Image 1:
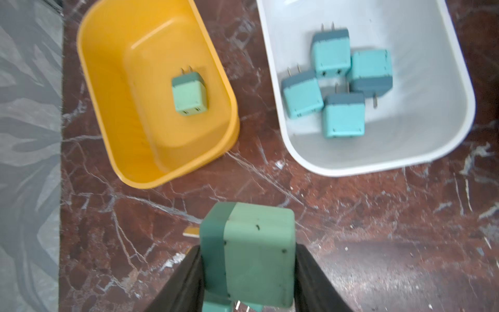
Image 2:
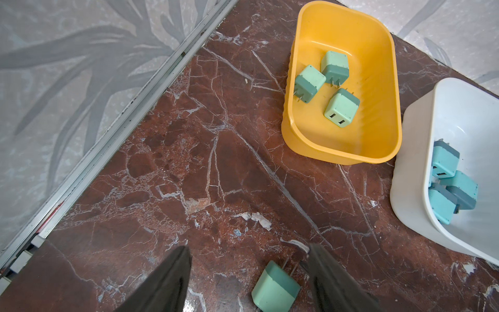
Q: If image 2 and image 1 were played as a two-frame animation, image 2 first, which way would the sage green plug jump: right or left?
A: Left
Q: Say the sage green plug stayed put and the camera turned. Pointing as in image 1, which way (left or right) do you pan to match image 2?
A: Left
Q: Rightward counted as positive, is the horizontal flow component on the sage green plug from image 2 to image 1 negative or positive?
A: Negative
